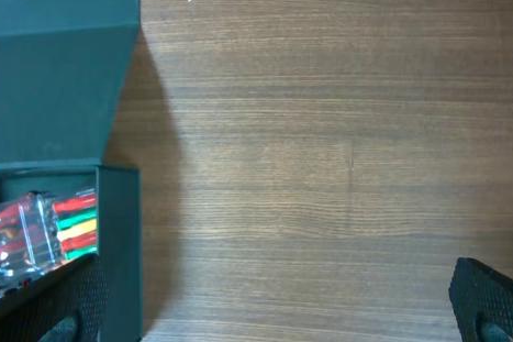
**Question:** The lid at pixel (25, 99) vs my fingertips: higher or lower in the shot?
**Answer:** Higher.

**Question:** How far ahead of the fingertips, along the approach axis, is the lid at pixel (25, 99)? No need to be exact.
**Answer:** 11 in.

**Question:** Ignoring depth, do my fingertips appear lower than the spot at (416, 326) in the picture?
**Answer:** No.

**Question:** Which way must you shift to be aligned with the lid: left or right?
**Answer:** Left.

